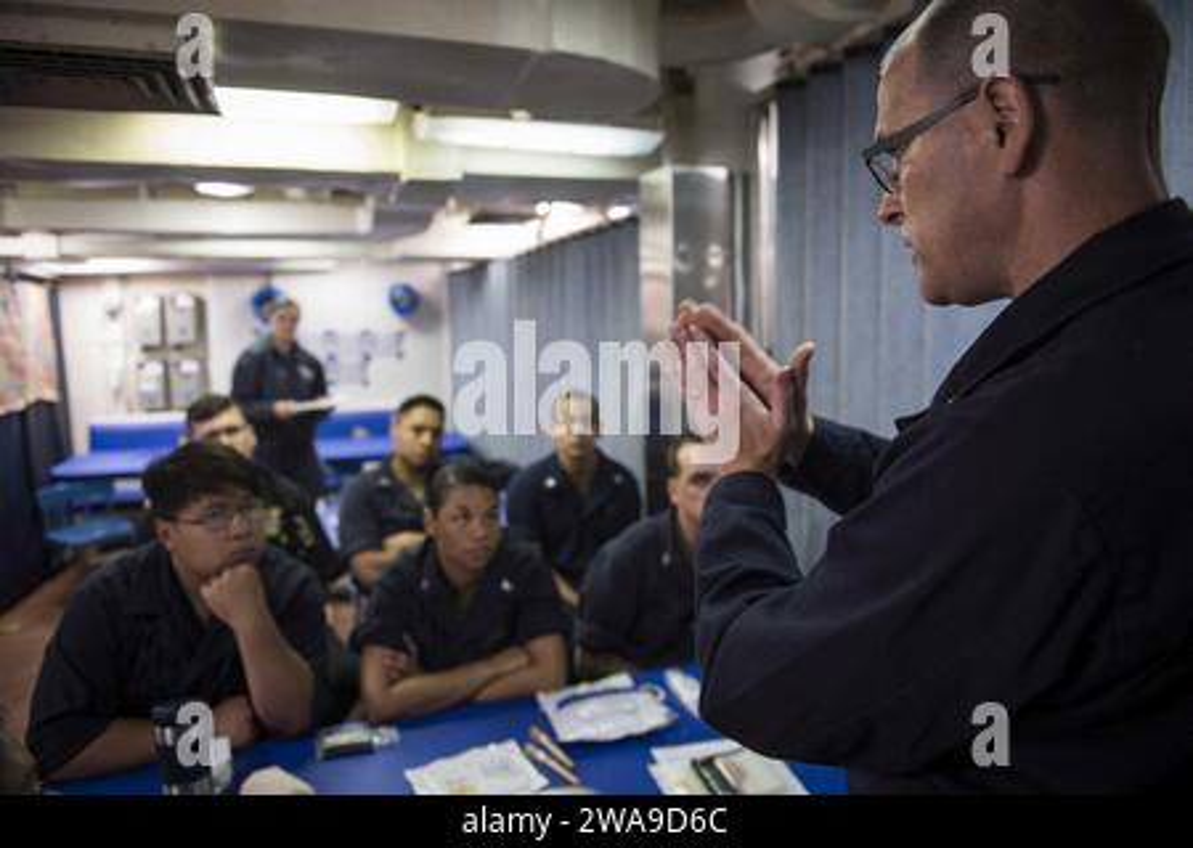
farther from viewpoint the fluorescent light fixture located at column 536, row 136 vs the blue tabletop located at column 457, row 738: the fluorescent light fixture
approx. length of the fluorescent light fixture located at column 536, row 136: 0.58 m
